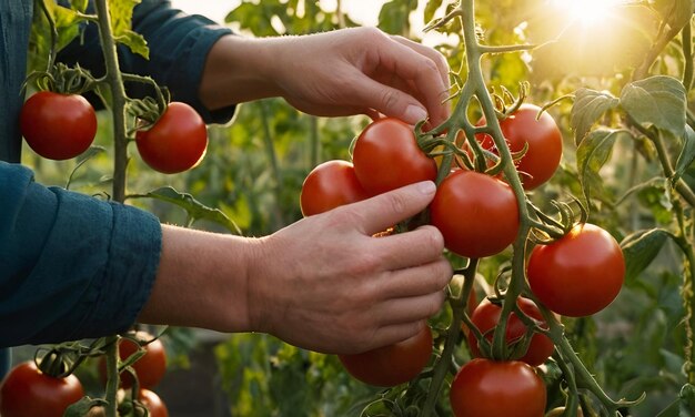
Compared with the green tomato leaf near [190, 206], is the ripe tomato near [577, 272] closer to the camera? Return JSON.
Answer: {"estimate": true}
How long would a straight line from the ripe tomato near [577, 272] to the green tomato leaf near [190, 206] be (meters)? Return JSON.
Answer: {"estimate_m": 0.43}
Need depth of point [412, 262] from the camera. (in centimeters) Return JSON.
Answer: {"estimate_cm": 117}
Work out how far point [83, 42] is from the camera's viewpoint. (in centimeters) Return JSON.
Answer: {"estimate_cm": 164}
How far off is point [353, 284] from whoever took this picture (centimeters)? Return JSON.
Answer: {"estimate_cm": 116}
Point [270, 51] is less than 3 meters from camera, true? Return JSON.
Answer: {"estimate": true}
